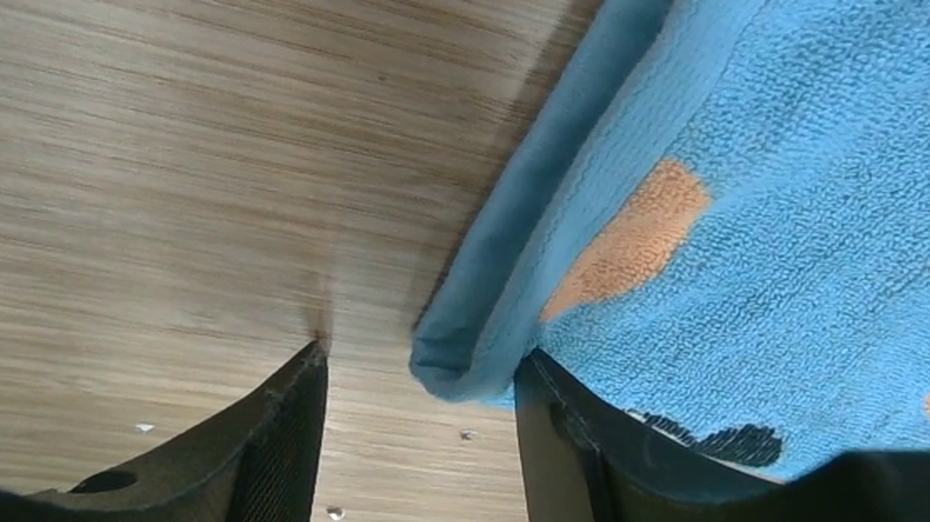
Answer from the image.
- the blue towel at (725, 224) along-axis distance ahead of gripper (mm): 10
- the blue towel lateral displacement from the fingertips (mm; use signs: + is right): 61
